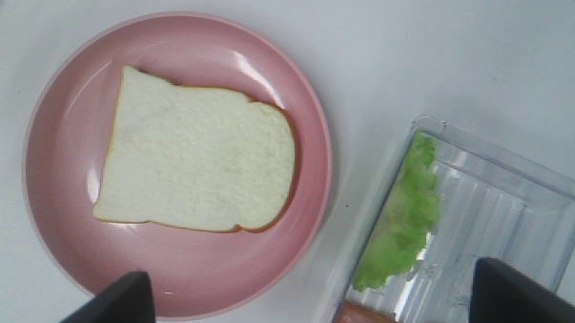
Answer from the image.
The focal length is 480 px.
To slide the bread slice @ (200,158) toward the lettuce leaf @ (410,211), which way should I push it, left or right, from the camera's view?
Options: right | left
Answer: right
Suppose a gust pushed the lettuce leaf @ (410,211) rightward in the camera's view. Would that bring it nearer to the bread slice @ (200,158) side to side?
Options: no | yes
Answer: no
